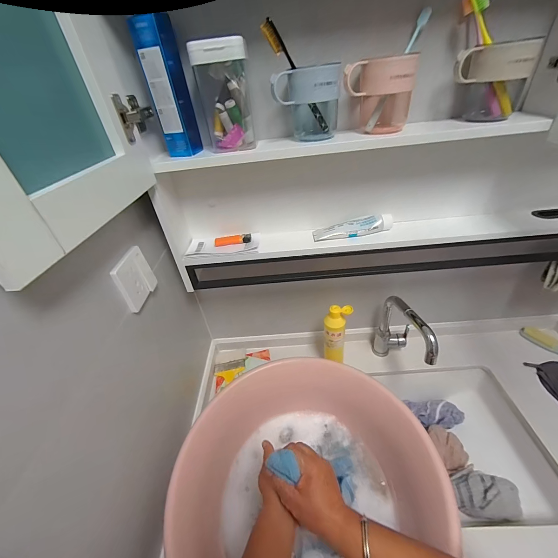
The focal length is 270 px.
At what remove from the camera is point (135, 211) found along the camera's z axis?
49.9cm

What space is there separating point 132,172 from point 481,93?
1.885ft

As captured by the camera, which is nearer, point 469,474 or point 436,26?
point 436,26

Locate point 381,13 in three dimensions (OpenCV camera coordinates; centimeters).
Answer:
(16.5, -42.8, 43.8)

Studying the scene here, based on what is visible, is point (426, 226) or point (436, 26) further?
point (426, 226)

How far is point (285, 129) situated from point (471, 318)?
0.817m

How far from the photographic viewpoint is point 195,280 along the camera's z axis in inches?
24.41

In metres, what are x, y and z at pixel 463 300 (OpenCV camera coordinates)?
(0.597, 0.070, 0.882)

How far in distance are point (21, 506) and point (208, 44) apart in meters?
0.585

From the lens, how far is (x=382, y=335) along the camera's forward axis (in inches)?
30.35

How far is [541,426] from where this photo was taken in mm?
604

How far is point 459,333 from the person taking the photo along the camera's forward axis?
34.36 inches

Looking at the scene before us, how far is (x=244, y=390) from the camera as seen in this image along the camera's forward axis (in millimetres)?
576

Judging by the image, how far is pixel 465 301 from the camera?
88.1 cm

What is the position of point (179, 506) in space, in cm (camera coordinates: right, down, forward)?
(-15.6, 35.5, 42.6)

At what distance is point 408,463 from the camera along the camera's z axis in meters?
0.473

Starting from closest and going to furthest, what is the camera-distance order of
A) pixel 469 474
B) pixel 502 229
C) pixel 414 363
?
pixel 502 229 < pixel 469 474 < pixel 414 363

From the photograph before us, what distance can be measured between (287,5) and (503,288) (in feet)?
2.969

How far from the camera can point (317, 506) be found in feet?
1.184

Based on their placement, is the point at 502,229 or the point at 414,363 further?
the point at 414,363

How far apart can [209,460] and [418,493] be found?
36.2 cm

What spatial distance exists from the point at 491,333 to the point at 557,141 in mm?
605

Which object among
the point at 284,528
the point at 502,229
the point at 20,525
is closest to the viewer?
the point at 20,525
